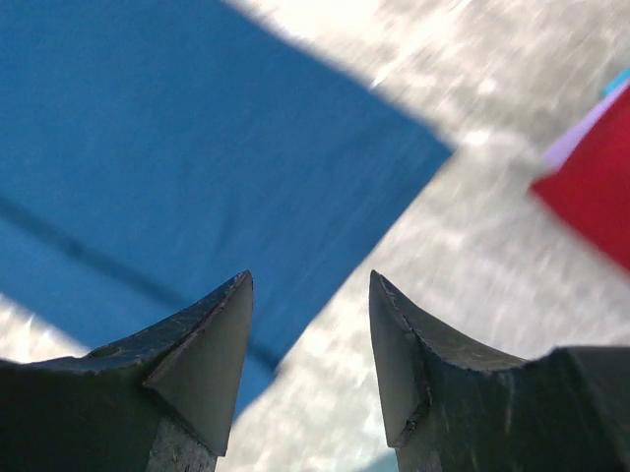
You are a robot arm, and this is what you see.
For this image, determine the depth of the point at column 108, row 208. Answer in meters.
The point at column 108, row 208 sits about 0.283m away.
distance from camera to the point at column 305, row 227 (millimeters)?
Maybe 260mm.
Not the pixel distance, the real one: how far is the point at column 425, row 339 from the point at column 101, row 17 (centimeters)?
Straight line: 25.7cm.
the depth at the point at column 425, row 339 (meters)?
Close to 0.083m.
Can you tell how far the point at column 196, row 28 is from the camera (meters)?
I'd estimate 0.219m.
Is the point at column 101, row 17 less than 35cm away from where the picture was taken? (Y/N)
Y
